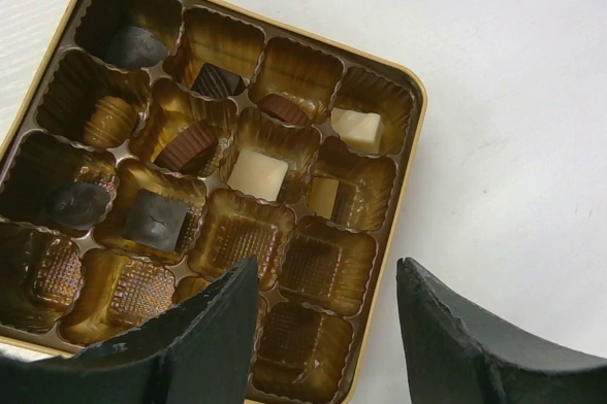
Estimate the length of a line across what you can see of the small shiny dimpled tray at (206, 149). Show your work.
Actual size: about 18.0 cm
Edges: (6, 140), (390, 237)
Size in pixels = sqrt((390 - 6)^2 + (237 - 140)^2) = 396 px
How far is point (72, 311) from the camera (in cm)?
19.7
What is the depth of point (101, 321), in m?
0.227
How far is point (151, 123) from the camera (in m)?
0.220
